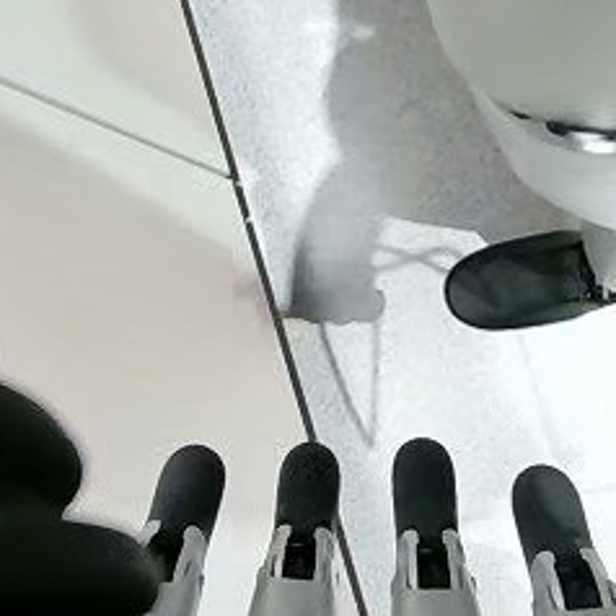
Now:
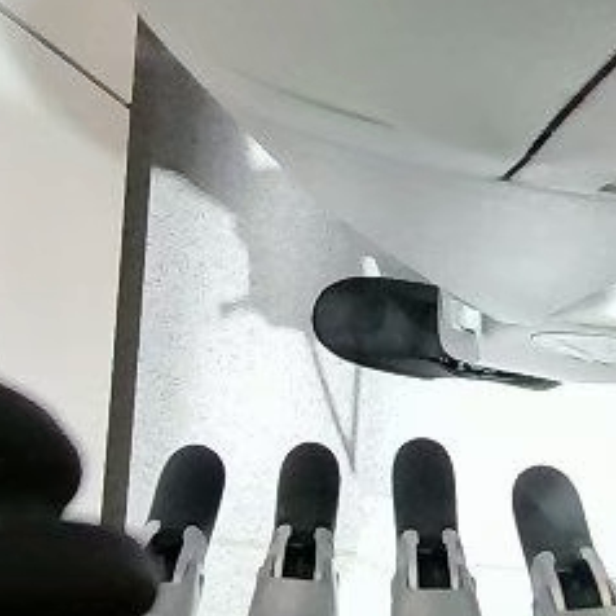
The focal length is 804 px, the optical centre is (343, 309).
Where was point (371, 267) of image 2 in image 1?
[481, 243]
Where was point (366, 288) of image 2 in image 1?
[486, 261]
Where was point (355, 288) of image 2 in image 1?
[476, 264]
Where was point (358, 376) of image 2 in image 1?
[507, 339]
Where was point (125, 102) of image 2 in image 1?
[223, 175]
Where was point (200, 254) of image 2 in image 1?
[326, 282]
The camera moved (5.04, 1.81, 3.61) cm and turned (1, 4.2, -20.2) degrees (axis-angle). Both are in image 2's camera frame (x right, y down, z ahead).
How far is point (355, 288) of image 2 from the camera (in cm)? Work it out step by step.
Same point in image 1: (476, 264)
Lens distortion: small
Without the rotation = (476, 264) rotated by (-1, -4.2, 20.2) degrees = (422, 316)
Parallax in x = 422 - 355 = 67 px
Pixels from centre = 422 - 343 = 79 px
Depth = (focal length * move right - pixels from centre * move ahead) / parallax = (804 * 5.04 - 79 * 3.61) / 67 = (4052.16 - 285.19) / 67 = 3766.97 / 67 = 56.2 cm
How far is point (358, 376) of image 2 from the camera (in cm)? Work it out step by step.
Same point in image 1: (507, 339)
Lens distortion: small
Without the rotation = (507, 339) rotated by (-1, -4.2, 20.2) degrees = (425, 396)
Parallax in x = 425 - 358 = 67 px
Pixels from centre = 425 - 343 = 82 px
Depth = (focal length * move right - pixels from centre * move ahead) / parallax = (804 * 5.04 - 82 * 3.61) / 67 = (4052.16 - 296.02) / 67 = 3756.14 / 67 = 56.1 cm
